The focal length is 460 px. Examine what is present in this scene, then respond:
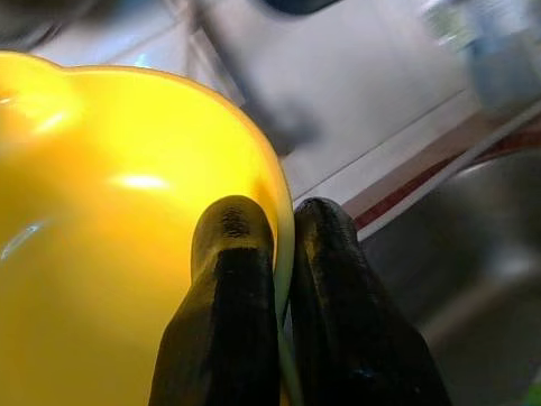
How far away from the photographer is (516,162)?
1.445 ft

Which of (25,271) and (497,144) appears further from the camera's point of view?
(497,144)

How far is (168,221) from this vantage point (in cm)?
14.4

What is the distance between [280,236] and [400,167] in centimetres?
47.7

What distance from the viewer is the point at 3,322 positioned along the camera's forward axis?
5.40 inches

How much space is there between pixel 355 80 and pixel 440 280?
0.239 m

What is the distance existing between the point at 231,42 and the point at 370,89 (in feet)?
0.559

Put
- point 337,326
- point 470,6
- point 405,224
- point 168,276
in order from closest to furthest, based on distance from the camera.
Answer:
point 337,326 → point 168,276 → point 405,224 → point 470,6

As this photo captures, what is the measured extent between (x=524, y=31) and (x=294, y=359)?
0.492 meters

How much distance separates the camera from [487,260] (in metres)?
0.479

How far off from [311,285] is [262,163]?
35mm

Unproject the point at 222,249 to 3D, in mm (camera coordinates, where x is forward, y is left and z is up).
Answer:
(77, 8, -8)

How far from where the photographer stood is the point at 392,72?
0.536 metres

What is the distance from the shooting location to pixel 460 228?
468mm

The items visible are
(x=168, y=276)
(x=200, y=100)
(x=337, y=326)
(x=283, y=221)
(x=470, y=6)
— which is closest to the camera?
(x=337, y=326)

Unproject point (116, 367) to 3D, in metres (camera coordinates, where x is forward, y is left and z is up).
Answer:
(0.128, 0.044, -0.047)

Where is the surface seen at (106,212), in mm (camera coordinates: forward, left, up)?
(149, 55, -3)

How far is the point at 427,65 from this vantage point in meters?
0.547

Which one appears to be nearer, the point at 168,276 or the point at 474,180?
the point at 168,276

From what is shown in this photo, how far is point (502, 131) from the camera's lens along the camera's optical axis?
0.453 m

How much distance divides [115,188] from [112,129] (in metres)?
0.021

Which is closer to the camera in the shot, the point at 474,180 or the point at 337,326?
the point at 337,326

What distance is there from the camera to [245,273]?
7.1cm
